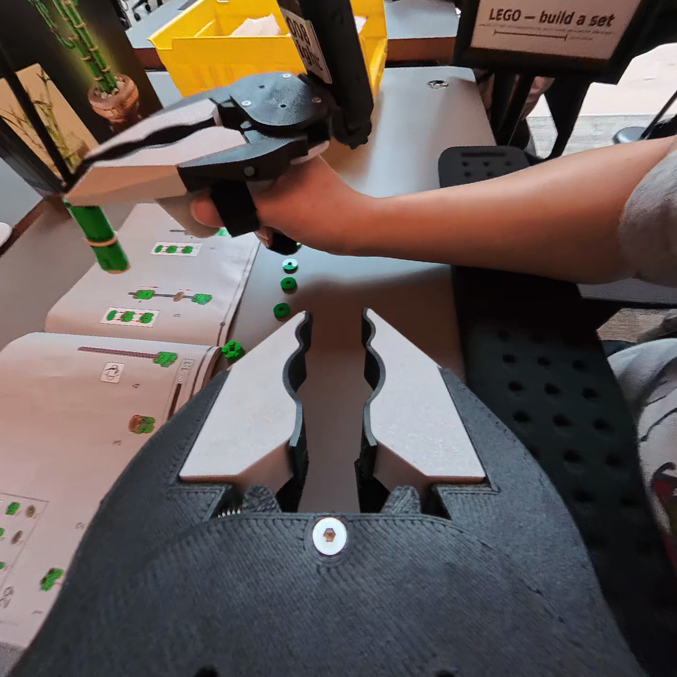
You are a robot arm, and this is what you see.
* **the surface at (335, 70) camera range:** 0.163 meters.
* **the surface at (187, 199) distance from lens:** 0.176 meters.
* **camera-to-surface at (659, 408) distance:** 0.188 meters.
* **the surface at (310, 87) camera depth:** 0.178 meters.
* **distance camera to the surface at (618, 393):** 0.192 meters.
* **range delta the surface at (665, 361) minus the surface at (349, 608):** 0.173 meters.
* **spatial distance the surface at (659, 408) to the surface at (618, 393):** 0.025 meters.
